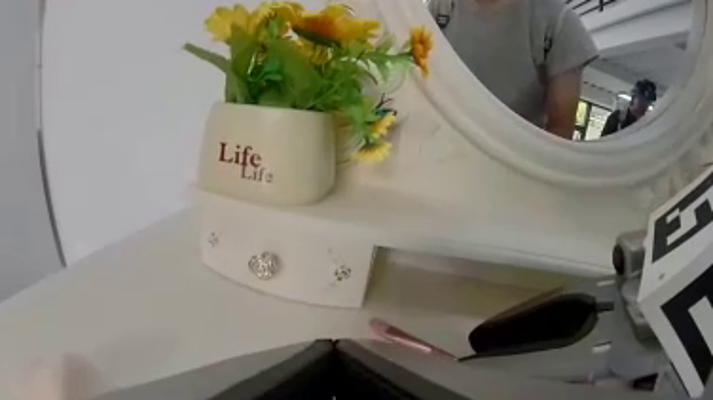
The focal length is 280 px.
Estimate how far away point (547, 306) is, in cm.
17.1
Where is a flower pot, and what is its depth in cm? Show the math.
Position in the image: (262, 154)
Edge pixels: (264, 201), (273, 108)
Apparent size = √((273 − 264)² + (201 − 108)²) = 93 px
Physical size ≈ 7.2 cm
Depth = focal length × physical size ÷ apparent size = 280 × 7.2 ÷ 93 = 21.7 cm
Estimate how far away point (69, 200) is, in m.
0.66
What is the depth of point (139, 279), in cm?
24.6
